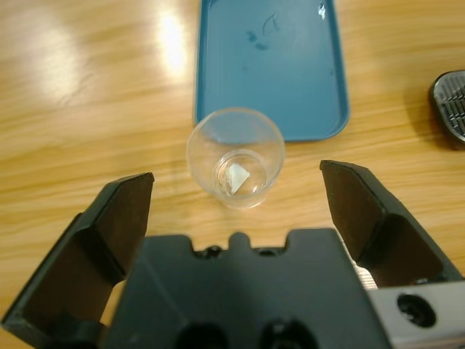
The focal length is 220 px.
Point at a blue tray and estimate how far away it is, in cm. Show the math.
Location: (270, 54)
Edges: (197, 70), (343, 70)
Span in pixels = 343 - 197 = 146 px
Actual span ≈ 17.1 cm
Distance from the camera = focal length × actual span / span in pixels = 220 × 17.1 / 146 = 25.8 cm
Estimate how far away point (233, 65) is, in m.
0.267
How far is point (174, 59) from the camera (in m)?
0.277
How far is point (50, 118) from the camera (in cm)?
27.4
